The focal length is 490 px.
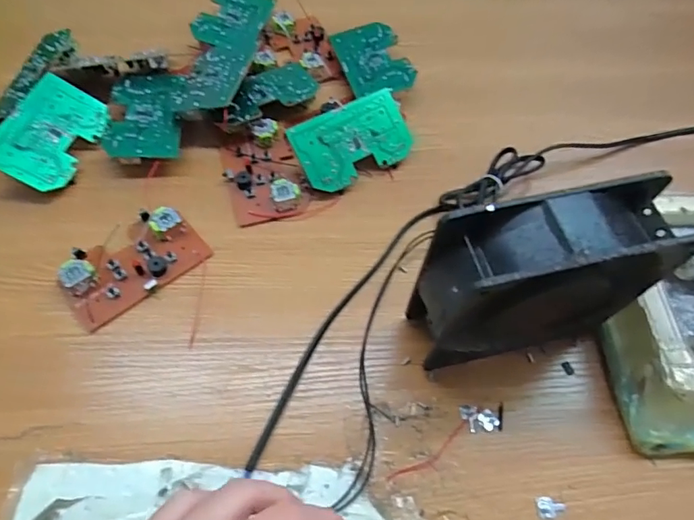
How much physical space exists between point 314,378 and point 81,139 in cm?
26.1

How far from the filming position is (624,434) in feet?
0.940

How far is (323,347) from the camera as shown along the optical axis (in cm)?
30.8

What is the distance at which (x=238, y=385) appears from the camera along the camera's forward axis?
295mm

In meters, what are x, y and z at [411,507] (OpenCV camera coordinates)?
(0.034, 0.133, 0.263)

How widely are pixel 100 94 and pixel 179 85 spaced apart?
0.064 m

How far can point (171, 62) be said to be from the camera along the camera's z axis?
0.438 metres

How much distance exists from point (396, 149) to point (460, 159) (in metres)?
0.054

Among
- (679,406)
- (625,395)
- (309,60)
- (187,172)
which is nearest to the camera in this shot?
(679,406)

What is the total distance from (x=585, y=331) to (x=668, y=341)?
4.8 cm

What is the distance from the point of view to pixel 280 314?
316 mm

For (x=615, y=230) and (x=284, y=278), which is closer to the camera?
(x=615, y=230)

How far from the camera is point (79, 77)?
0.391 metres

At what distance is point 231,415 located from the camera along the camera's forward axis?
0.938ft

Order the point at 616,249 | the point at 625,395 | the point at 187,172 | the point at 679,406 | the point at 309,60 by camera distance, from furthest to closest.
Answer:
the point at 309,60 > the point at 187,172 > the point at 625,395 > the point at 679,406 > the point at 616,249

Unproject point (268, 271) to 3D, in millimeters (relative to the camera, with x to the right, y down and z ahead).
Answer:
(-53, 8, 333)

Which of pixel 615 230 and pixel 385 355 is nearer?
pixel 615 230

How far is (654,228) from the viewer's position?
0.232 m

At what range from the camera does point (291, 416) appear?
0.287 meters

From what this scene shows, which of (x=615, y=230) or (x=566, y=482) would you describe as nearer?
(x=615, y=230)

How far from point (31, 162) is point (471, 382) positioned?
341mm

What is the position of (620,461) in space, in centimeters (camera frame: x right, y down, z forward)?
(15.7, 11.5, 28.0)

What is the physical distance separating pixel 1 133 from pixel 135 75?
0.110m
